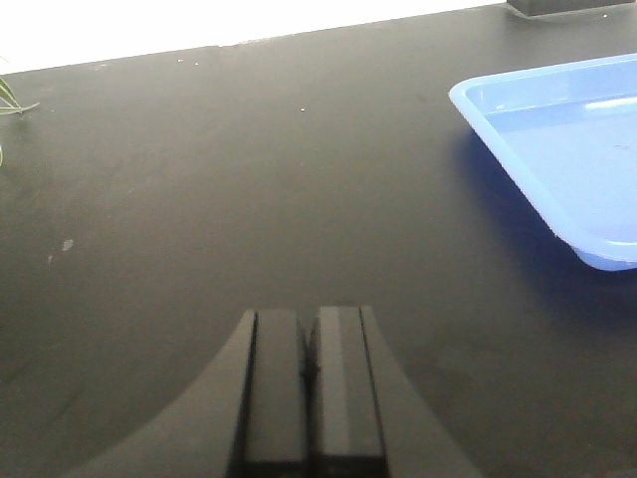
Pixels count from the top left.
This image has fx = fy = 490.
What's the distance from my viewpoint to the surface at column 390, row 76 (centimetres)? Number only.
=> 55.4
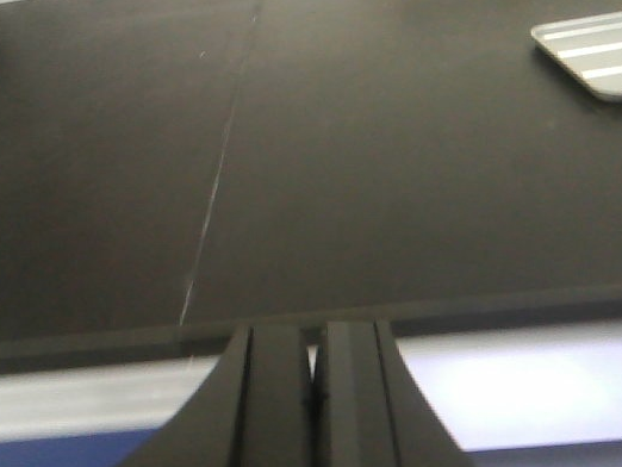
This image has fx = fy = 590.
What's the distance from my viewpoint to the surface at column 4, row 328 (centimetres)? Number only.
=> 32.7
